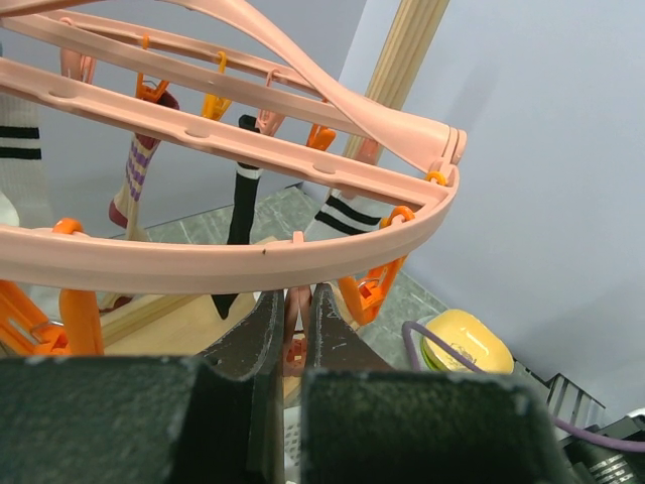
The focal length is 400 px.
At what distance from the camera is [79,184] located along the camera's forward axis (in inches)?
23.19

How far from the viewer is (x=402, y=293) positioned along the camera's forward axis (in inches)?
31.83

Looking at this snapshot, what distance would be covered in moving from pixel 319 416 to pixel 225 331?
60.1 centimetres

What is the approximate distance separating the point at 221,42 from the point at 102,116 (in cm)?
47.8

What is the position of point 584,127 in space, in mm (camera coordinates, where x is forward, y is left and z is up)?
(610, -411, 183)

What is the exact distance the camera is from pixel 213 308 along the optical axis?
627 mm

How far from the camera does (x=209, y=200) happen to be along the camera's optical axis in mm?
808

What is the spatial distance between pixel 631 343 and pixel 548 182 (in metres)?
0.312

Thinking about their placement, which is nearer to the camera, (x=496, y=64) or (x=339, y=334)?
(x=339, y=334)

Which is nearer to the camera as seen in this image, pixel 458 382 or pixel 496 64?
pixel 458 382

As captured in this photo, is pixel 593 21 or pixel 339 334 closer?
pixel 339 334

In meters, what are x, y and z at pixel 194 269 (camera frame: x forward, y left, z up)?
(0.107, 0.034, -0.007)

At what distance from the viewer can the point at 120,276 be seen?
10.2 centimetres

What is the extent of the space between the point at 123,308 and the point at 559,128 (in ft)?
2.341

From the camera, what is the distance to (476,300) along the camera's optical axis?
2.719ft

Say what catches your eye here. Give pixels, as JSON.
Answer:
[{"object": "hanger", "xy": [202, 263]}, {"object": "pink clip", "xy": [295, 339]}]

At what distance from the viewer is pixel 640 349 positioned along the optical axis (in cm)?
66.5

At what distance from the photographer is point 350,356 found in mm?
81
